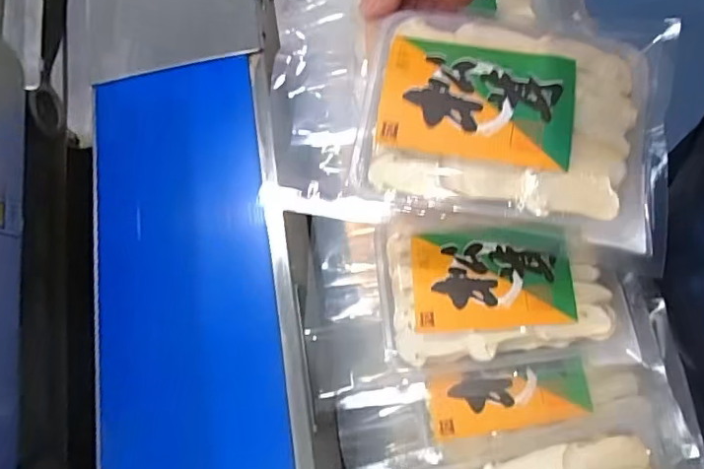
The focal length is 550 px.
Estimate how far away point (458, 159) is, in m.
0.339
